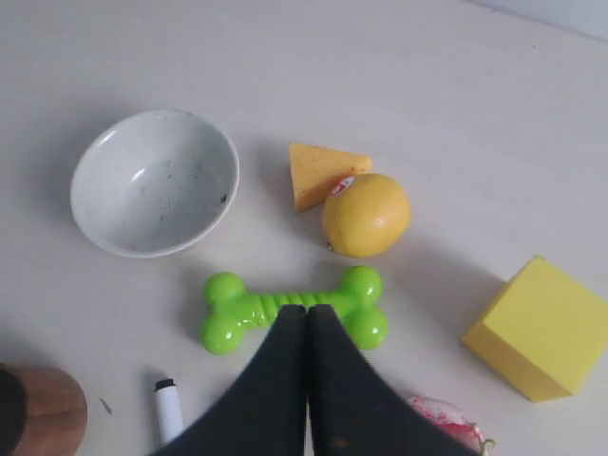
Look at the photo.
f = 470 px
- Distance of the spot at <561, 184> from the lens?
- 389 millimetres
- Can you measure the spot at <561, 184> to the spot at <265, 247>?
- 249 millimetres
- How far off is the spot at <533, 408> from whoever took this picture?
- 315 millimetres
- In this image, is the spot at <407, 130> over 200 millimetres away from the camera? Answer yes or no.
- yes
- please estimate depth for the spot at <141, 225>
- 386 millimetres
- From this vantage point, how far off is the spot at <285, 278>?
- 367 millimetres
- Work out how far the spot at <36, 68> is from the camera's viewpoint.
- 482 millimetres
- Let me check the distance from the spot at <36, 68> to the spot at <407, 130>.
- 377 millimetres
